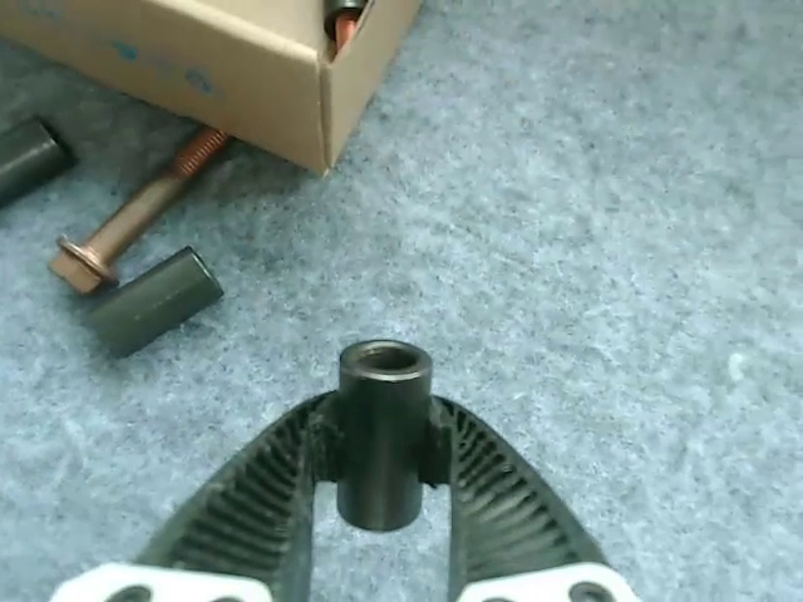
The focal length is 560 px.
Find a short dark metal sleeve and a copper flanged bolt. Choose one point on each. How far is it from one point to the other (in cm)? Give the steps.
Short dark metal sleeve: pixel (383, 398), depth ~ 10.5 cm
Copper flanged bolt: pixel (82, 264), depth ~ 16.2 cm
Difference in the image plane ~ 9.3 cm
Depth difference = 16.2 - 10.5 = 5.7 cm
Total distance = sqrt(difference in the image plane**2 + depth difference**2) = sqrt(9.3**2 + 5.7**2) = 10.9 cm
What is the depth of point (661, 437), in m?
0.177
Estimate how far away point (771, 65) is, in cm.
21.9
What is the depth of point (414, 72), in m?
0.205
